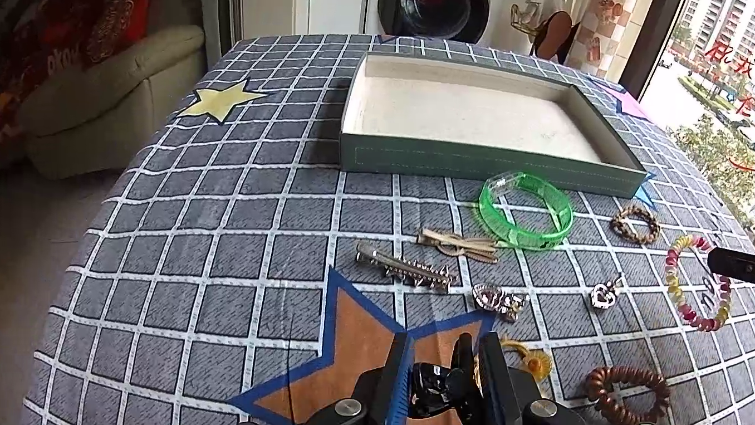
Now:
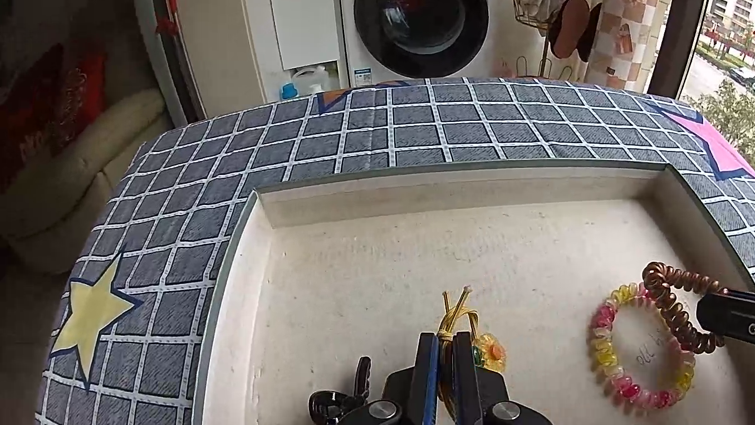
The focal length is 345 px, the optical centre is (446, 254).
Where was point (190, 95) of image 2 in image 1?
[230, 36]
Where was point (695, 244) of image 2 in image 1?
[582, 117]
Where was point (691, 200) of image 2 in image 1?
[581, 98]
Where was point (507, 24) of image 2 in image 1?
[502, 28]
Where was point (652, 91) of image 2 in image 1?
hidden
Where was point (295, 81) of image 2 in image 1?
hidden
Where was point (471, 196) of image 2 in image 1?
[466, 78]
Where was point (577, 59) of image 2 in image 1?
[555, 63]
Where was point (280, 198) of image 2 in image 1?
[377, 60]
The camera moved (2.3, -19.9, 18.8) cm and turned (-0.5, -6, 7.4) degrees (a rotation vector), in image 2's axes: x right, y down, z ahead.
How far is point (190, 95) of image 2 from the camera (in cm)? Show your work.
In image 1: (230, 36)
Lens distortion: too large to triangulate
Depth ≈ 76.3 cm
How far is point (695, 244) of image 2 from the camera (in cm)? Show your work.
In image 1: (582, 117)
Lens distortion: too large to triangulate
Depth ≈ 19.1 cm
